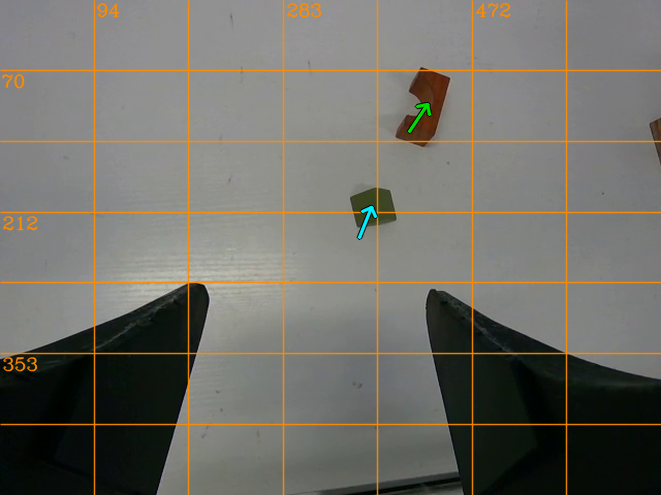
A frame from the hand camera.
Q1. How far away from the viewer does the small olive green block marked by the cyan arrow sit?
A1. 35.8 cm

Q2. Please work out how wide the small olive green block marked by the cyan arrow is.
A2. 3.7 cm

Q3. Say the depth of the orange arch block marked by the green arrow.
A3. 38.0 cm

